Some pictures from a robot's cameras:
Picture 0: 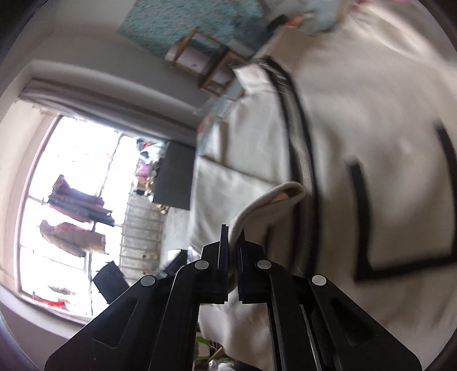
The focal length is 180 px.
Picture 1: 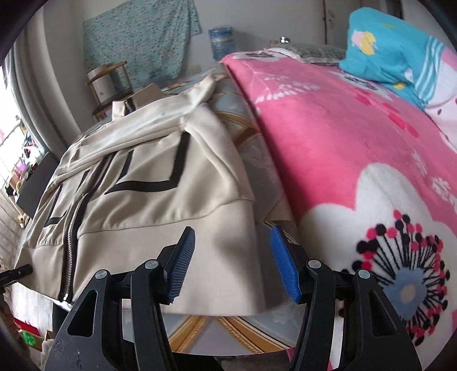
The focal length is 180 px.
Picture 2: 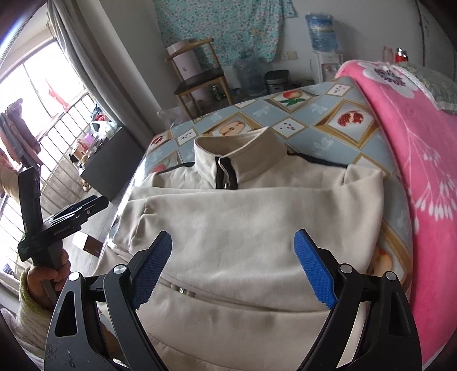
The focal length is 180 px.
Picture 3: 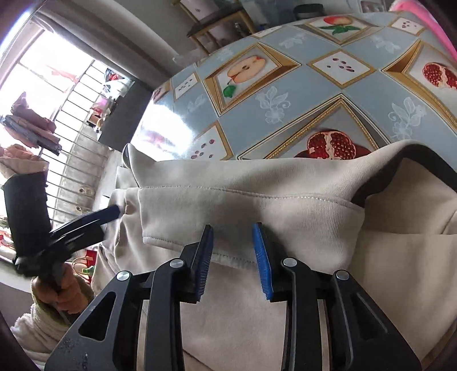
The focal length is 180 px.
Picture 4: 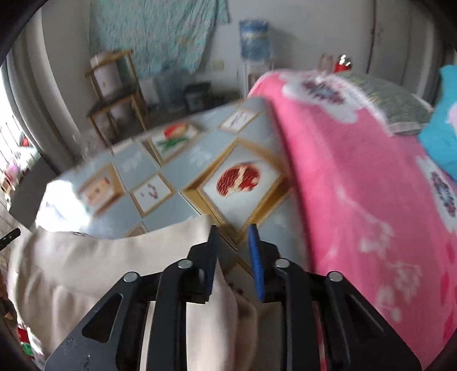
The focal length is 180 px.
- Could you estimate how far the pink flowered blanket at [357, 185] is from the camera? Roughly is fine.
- The pink flowered blanket at [357, 185] sits about 0.2m away.
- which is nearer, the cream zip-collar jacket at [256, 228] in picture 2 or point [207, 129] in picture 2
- The cream zip-collar jacket at [256, 228] in picture 2.
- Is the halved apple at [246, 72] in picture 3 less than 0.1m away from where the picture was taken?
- No.
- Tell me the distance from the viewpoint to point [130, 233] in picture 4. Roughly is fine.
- The depth is 0.2m.
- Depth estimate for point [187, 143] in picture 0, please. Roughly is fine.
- Close to 1.6m.
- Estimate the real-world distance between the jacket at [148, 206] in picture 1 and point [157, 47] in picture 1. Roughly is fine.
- Just about 2.0m.
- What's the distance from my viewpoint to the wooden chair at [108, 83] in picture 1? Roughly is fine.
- Roughly 1.2m.
